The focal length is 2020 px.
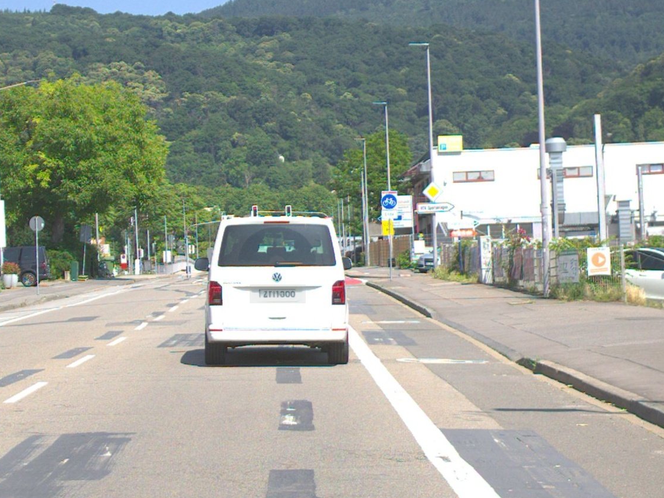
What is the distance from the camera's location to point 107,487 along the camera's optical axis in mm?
13022

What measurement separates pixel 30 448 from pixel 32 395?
5.88 meters

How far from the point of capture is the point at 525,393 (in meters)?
21.6

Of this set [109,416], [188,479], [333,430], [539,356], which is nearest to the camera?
[188,479]

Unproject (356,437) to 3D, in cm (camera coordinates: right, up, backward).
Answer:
(20, -154, -1662)

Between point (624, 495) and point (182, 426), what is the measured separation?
5.82 m

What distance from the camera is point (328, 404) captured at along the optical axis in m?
20.0

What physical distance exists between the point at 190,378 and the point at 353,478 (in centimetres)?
1088

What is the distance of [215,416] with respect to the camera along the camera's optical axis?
61.1 feet

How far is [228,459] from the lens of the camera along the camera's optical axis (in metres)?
14.8

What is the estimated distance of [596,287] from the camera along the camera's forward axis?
4449 centimetres

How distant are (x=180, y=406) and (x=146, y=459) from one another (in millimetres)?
5004

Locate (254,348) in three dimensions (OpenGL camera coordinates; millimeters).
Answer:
(-1019, -1293, -26400)

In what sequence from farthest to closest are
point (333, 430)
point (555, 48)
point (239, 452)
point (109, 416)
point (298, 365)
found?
point (555, 48) → point (298, 365) → point (109, 416) → point (333, 430) → point (239, 452)

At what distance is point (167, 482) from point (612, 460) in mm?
3439

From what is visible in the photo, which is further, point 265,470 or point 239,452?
point 239,452

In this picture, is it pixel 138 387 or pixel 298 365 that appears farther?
pixel 298 365

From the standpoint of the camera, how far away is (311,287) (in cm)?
2556

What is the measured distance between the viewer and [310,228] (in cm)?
2565

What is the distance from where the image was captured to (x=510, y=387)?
889 inches

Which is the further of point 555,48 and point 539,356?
point 555,48

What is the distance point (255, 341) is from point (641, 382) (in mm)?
5976

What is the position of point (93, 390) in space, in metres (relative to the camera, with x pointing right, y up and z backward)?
(-2.67, -1.57, -22.56)
